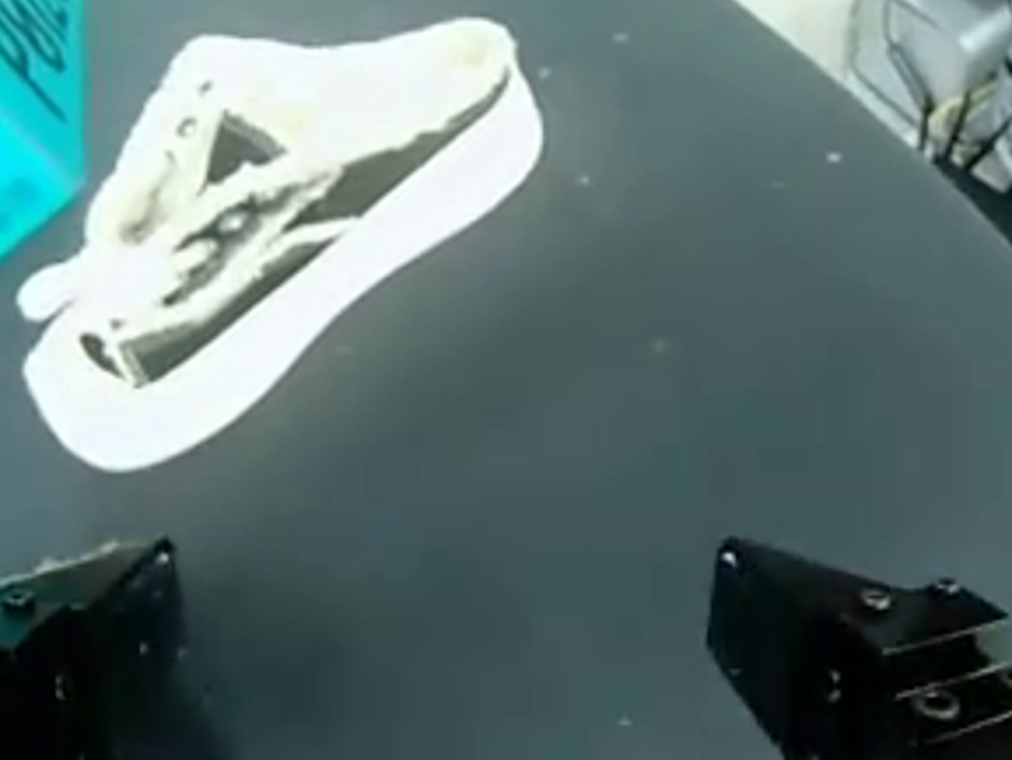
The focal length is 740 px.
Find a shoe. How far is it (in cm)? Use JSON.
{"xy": [285, 173], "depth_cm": 23.4}
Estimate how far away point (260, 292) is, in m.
0.282
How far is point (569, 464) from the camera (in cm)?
25.2
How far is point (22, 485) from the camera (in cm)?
33.5
